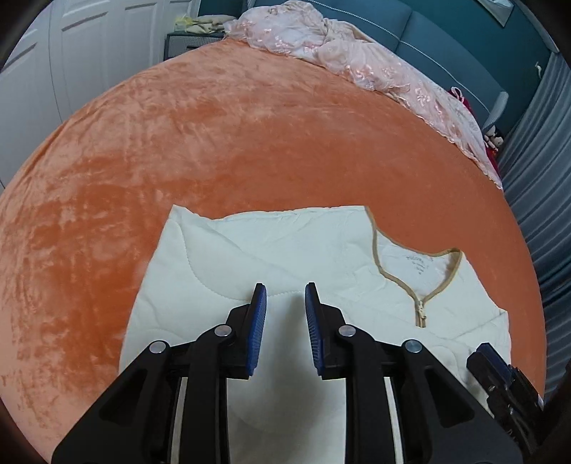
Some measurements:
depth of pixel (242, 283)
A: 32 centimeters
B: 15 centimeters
B
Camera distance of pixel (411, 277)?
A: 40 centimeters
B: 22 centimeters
B
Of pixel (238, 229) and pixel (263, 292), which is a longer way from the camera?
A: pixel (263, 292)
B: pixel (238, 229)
B
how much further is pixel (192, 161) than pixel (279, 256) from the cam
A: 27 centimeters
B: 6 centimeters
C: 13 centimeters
B
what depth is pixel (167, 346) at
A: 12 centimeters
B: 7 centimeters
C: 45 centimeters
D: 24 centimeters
B
